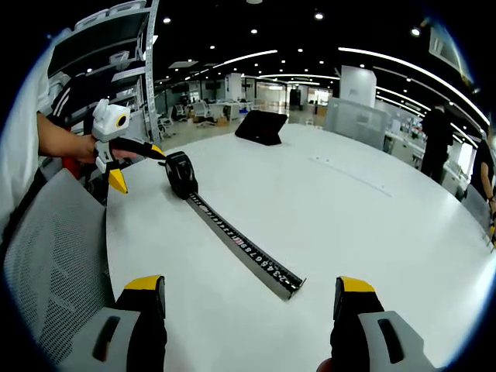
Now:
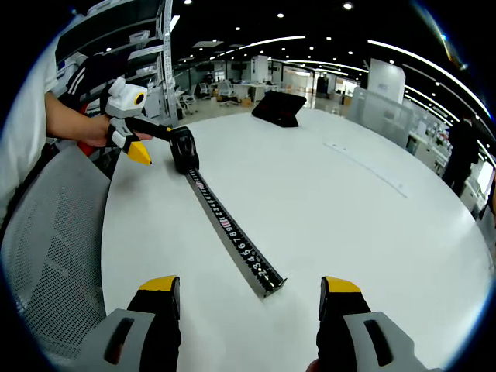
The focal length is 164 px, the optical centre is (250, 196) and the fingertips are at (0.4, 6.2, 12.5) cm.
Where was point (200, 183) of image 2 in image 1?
[203, 206]
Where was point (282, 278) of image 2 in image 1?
[301, 279]
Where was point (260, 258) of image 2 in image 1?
[278, 266]
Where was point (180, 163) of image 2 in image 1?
[180, 188]
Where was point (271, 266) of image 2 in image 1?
[290, 272]
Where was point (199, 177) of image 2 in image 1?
[201, 201]
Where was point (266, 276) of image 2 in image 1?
[286, 280]
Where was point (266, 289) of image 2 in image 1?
[290, 291]
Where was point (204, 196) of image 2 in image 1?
[211, 218]
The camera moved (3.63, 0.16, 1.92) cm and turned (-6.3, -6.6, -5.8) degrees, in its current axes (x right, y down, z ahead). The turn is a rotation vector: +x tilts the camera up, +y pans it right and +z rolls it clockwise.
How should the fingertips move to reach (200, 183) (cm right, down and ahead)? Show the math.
Same point in image 1: (203, 206)
Lens distortion: small
Corrected for the turn = (203, 206) rotated by (6.3, 6.6, 5.8) degrees = (223, 184)
Shift in x = 223 - 200 = 23 px
Pixels from centre = 223 - 250 = -27 px
Depth = (focal length * move right - pixels from centre * move ahead) / shift = (164 * 3.63 - (-27) * 1.92) / 23 = (595.32 - (-51.84)) / 23 = 647.16 / 23 = 28.1 cm
Right of the camera ~ -8.8 cm
Down from the camera ~ -2.4 cm
Offset = (right, down, depth) - fingertips = (-8.8, -2.4, 28.1) - (0.4, 6.2, 12.5) = (-9.2, -8.6, 15.6) cm
If I closed now, would that point be between the fingertips? no
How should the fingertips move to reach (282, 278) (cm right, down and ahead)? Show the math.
Same point in image 1: (301, 279)
Lens distortion: too large to triangulate
Depth by eye ~ 14.8 cm
Right of the camera ~ 3.2 cm
Down from the camera ~ 8.2 cm
Offset = (right, down, depth) - fingertips = (3.2, 8.2, 14.8) - (0.4, 6.2, 12.5) = (2.8, 2.0, 2.3) cm
If I closed now, would that point be between the fingertips? no
